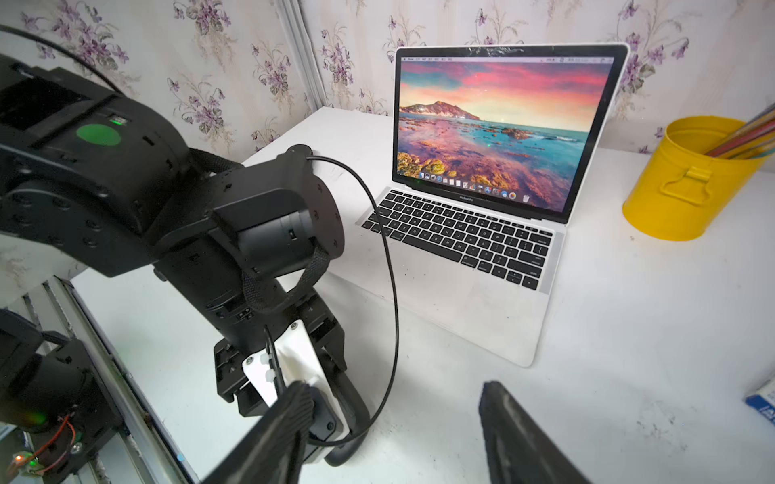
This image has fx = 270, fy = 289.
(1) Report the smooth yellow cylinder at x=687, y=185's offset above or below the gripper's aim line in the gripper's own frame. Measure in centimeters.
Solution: 0.3 centimeters up
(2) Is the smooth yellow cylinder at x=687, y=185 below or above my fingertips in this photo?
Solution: Above
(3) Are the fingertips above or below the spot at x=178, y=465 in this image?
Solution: Above
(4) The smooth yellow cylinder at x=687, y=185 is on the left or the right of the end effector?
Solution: Right
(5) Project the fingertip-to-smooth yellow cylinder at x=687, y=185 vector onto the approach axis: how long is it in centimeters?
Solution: ~24.1 centimeters
